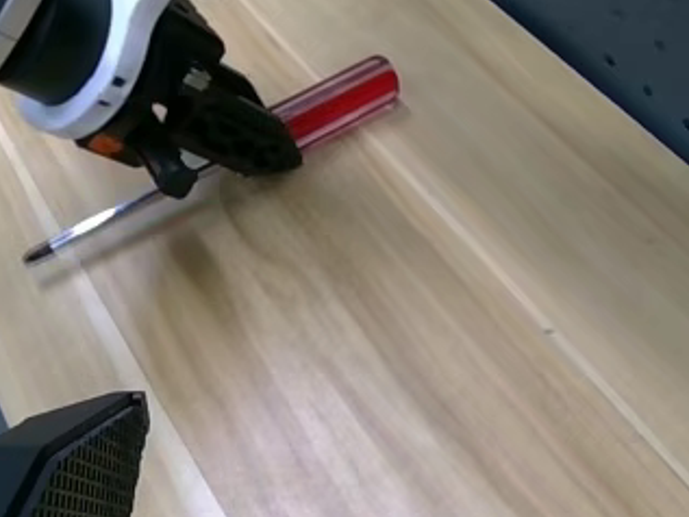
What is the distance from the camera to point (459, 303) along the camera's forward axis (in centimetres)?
33.3

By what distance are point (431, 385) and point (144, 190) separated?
16.1cm

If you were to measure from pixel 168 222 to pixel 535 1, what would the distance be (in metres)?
0.201

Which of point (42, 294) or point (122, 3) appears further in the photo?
point (42, 294)

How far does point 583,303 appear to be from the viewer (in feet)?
1.072

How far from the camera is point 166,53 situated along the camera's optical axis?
311mm

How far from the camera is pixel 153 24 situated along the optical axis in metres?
0.296

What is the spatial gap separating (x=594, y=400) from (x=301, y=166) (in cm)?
16.2

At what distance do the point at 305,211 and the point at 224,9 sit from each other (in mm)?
147

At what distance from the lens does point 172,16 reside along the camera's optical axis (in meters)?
0.308

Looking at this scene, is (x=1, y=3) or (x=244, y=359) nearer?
(x=1, y=3)

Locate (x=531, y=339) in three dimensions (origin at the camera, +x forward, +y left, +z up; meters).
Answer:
(0.320, -0.070, -0.031)

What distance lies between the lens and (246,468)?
0.301m

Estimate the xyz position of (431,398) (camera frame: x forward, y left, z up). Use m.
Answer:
(0.310, -0.032, -0.051)

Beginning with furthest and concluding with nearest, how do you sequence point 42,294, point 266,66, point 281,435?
point 266,66
point 42,294
point 281,435

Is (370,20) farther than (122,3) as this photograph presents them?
Yes

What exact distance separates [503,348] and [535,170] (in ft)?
0.296

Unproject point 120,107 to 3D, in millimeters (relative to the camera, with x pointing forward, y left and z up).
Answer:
(310, 79, 53)

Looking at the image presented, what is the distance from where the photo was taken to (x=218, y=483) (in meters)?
0.299

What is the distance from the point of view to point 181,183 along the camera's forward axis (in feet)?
1.100

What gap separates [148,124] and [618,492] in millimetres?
214

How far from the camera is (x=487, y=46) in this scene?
42.0cm

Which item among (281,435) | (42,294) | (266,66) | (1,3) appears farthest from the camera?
(266,66)
